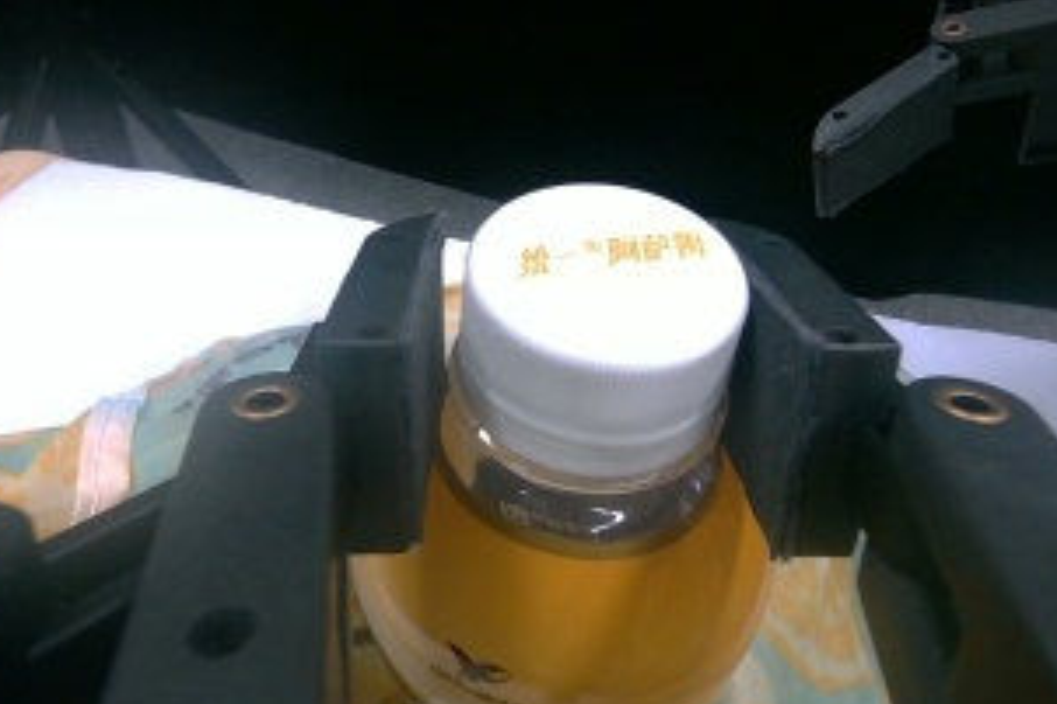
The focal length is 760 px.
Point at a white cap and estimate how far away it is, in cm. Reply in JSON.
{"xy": [607, 285], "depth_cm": 8.1}
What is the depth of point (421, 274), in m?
0.09
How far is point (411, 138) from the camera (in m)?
1.14
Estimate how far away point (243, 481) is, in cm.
6.3
